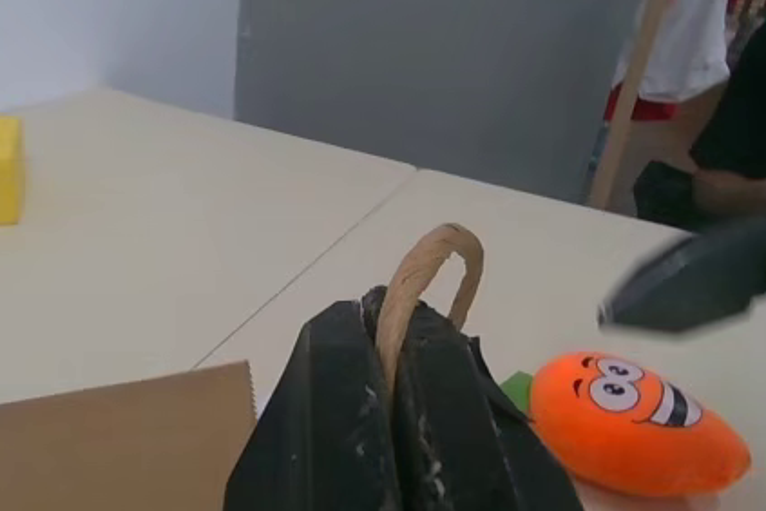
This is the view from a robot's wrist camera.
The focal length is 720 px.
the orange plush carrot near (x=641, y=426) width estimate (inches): 2.2
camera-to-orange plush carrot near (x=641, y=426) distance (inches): 11.7
